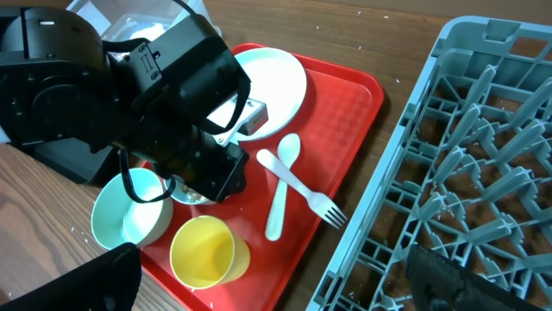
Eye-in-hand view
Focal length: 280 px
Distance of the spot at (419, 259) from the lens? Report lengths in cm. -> From the viewpoint of this photo, the spot at (419, 259) is 8.7 centimetres away.
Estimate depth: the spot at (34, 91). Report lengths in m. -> Relative to the camera, the spot at (34, 91) sits at a depth of 0.154 metres.
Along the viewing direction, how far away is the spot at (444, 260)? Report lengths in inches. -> The z-distance from the camera to the spot at (444, 260) is 3.1 inches.
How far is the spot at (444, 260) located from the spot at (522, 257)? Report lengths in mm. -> The spot at (444, 260) and the spot at (522, 257) are 301 millimetres apart.
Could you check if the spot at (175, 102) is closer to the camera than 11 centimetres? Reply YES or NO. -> NO
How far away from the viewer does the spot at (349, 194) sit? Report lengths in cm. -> The spot at (349, 194) lies at roughly 36.9 centimetres from the camera.
